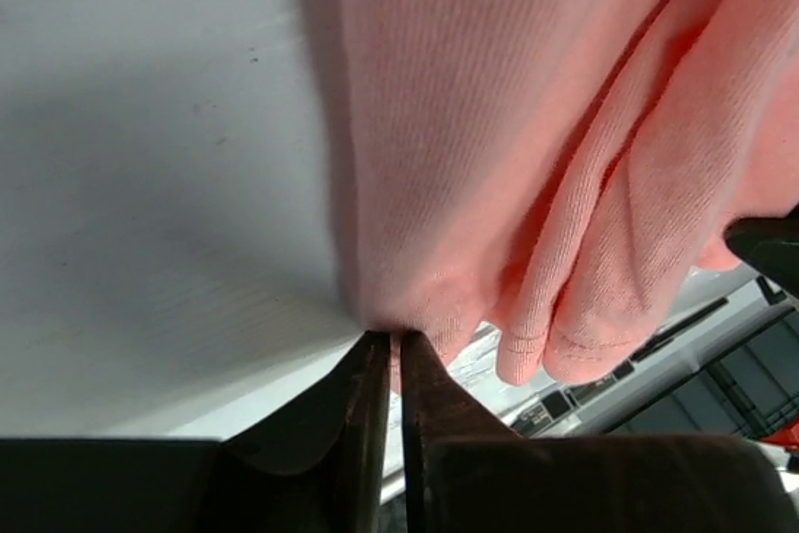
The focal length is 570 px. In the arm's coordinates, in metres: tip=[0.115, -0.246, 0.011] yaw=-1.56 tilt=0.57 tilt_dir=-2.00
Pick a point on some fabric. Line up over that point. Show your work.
Fabric: at (585, 88)
Going straight down, the gripper lands at: (389, 324)
Offset right in the picture ~ 0.034 m
Offset up in the picture ~ 0.075 m
Picture right, in the arm's axes = (cos(yaw), sin(yaw)) = (cos(-1.56), sin(-1.56)) = (0.011, -1.000)
Picture up, in the arm's axes = (-sin(yaw), cos(yaw)) = (1.000, 0.011)
Move = offset right * picture right + offset up * picture up = 0.034 * (0.011, -1.000) + 0.075 * (1.000, 0.011) = (0.075, -0.033) m
Target = tip + move = (0.115, -0.246) + (0.075, -0.033) = (0.190, -0.279) m
Distance to move = sqrt(0.075**2 + (-0.033)**2) = 0.082 m
Lined up before moving (within 0.02 m)? 0.082 >= 0.02, so no
